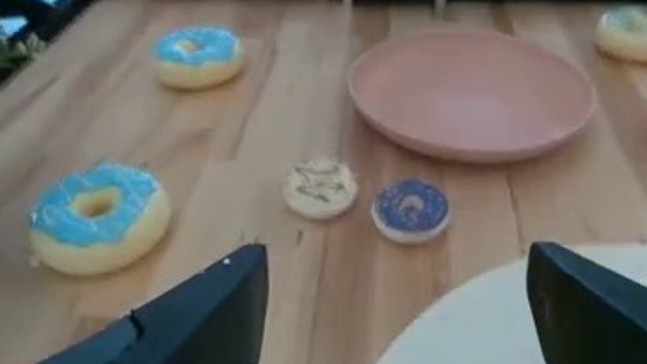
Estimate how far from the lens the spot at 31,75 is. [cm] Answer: 54.5
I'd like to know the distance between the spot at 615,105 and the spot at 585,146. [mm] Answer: 73
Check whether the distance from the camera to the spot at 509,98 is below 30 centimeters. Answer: No.
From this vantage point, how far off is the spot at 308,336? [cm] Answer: 30.4
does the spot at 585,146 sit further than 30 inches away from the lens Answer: No.
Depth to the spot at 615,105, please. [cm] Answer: 46.5
